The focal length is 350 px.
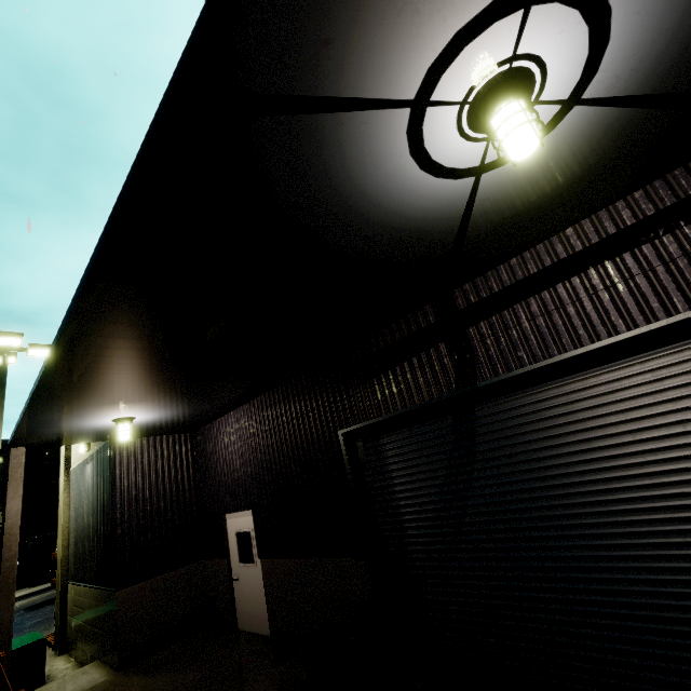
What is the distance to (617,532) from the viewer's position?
146 inches

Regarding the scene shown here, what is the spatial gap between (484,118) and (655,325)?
2760mm

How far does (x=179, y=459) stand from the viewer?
32.0 ft

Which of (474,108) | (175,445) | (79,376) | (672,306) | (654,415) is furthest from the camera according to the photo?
(175,445)

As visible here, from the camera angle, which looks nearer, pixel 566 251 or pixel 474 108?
pixel 474 108

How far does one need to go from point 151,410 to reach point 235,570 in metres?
4.46

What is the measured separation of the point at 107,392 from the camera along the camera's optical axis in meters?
5.54

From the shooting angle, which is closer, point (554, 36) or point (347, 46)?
point (347, 46)

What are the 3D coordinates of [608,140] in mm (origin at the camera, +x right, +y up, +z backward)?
(2145, 1669, -2818)

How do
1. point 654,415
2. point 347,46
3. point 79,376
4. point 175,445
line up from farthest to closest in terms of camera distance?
point 175,445, point 79,376, point 654,415, point 347,46

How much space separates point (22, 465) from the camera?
24.0 ft

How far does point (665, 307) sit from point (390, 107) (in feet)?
10.9

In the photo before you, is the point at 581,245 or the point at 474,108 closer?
the point at 474,108

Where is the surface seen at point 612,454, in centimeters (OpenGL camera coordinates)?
(294, -119, -380)

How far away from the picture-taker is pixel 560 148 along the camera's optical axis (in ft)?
9.10

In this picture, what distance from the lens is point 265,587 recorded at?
734 cm

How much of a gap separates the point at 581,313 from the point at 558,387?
36.5 inches

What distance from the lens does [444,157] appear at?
8.45 feet

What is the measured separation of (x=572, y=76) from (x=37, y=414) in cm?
796

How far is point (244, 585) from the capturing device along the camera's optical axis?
8.02 m

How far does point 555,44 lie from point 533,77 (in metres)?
0.17

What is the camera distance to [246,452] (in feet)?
27.0

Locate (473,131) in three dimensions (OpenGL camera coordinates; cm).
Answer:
(89, 150, -242)
